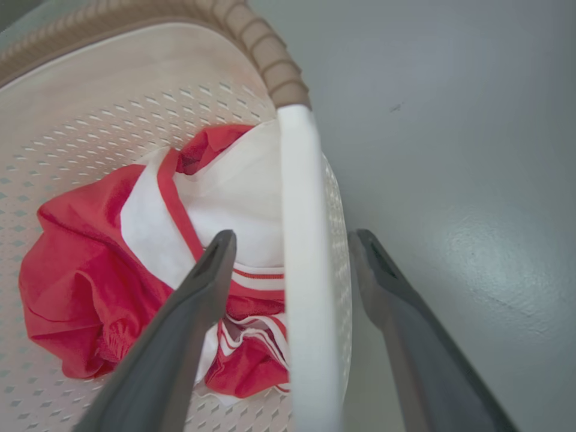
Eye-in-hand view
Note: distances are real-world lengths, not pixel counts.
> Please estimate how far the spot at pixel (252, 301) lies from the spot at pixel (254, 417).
75 millimeters.
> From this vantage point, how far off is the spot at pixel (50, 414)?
188 millimeters.
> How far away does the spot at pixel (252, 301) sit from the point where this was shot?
176 millimeters.
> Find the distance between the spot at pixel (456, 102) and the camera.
201 millimeters.
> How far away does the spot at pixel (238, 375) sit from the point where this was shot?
190 millimeters.
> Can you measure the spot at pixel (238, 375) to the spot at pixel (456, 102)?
235 millimeters.
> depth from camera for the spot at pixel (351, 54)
221 millimeters.
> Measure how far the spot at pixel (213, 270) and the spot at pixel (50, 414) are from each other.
207 millimeters.
